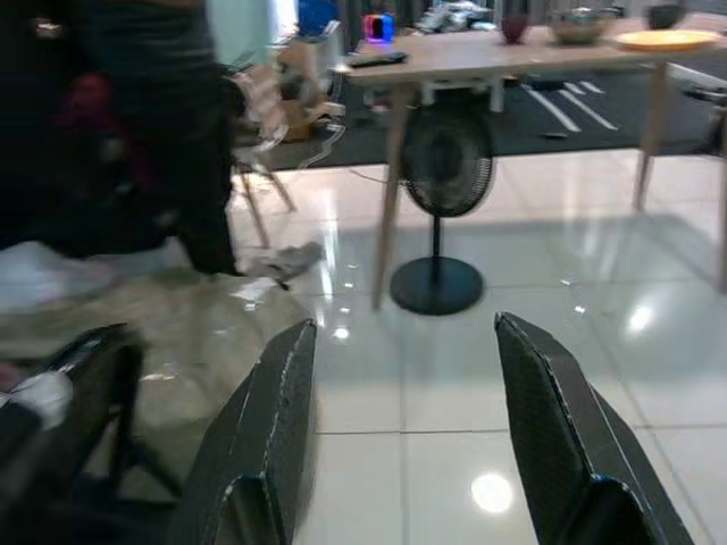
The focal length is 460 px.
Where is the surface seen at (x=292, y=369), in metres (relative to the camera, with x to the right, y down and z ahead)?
(-0.014, 0.019, 0.088)

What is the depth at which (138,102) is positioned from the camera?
91.6 cm

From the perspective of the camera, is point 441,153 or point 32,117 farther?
point 441,153

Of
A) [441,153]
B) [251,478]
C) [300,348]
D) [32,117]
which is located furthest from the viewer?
[441,153]

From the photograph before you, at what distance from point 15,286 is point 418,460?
2.896ft

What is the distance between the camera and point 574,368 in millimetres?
82

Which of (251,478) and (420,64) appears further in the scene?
(420,64)

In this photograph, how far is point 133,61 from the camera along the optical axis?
88.4 centimetres

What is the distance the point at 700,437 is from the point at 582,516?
114.1 centimetres

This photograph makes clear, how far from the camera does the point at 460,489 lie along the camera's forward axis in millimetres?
904

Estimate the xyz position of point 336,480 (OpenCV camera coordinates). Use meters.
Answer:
(-0.065, 0.429, 0.935)

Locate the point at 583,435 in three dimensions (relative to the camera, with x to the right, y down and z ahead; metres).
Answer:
(0.032, 0.024, 0.068)

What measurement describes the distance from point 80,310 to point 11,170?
0.961ft

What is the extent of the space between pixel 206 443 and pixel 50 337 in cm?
93.6

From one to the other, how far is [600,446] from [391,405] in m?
1.062

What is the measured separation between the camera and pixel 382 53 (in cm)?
113.8

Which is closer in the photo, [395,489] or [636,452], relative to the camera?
[636,452]

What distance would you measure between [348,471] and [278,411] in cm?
95.9

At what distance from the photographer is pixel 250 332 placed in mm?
837

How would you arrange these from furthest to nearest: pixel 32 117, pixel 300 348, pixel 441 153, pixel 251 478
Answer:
pixel 441 153
pixel 32 117
pixel 300 348
pixel 251 478

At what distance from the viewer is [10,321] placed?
84.9cm

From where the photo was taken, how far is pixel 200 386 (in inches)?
28.39

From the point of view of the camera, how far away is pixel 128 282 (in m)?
0.981
